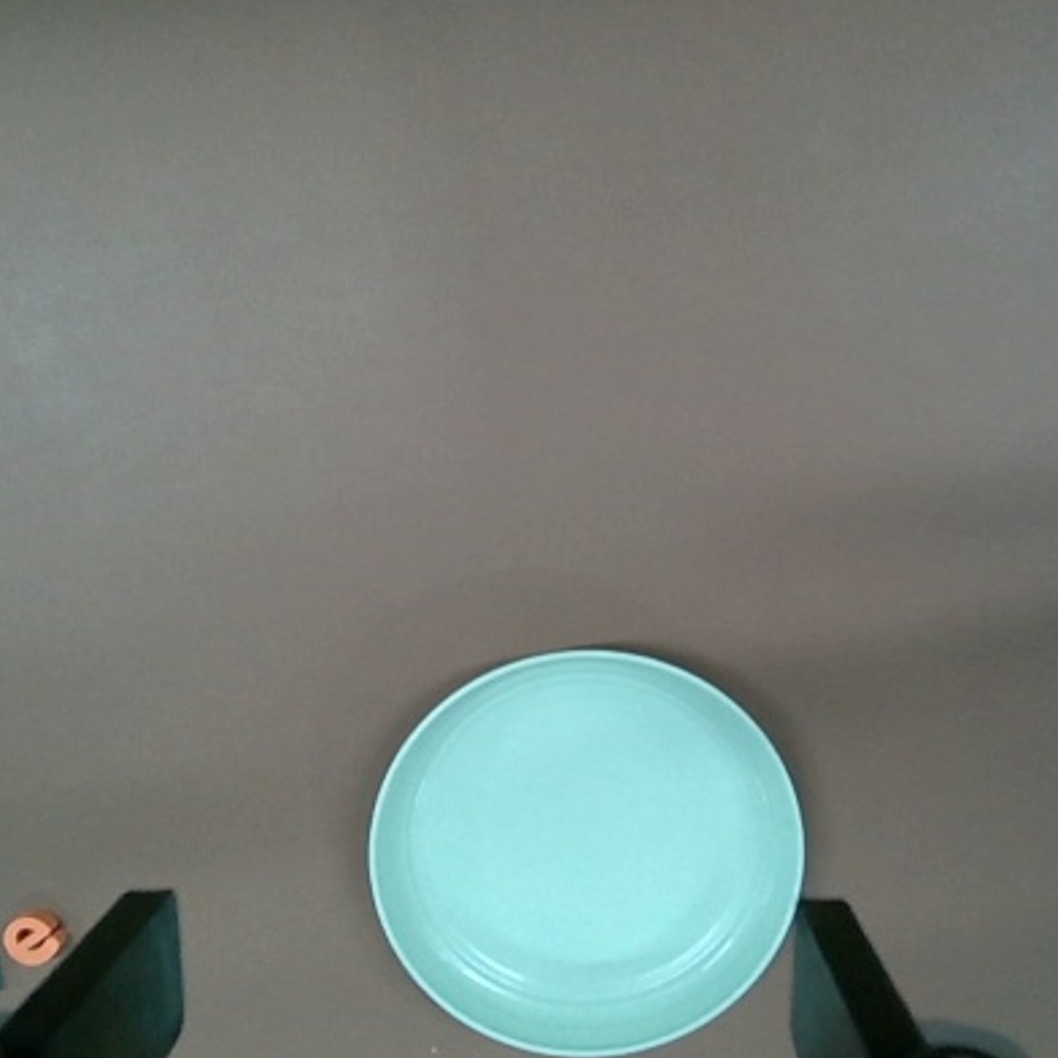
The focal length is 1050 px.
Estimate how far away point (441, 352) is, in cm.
46.5
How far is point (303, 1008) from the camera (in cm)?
51.6
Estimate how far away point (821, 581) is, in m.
0.48
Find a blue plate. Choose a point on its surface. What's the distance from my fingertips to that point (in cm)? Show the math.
Where the fingertips would meet: at (496, 921), depth ≈ 16.4 cm
Blue plate: at (587, 854), depth ≈ 49.7 cm
Forward = object depth − fingertip depth = 49.7 − 16.4 = 33.3 cm
Right of the fingertips ≈ 2.1 cm
Down from the fingertips ≈ 8.9 cm
Distance = √(forward² + right² + down²) = √(33.3² + 2.1² + 8.9²) = 34.5 cm
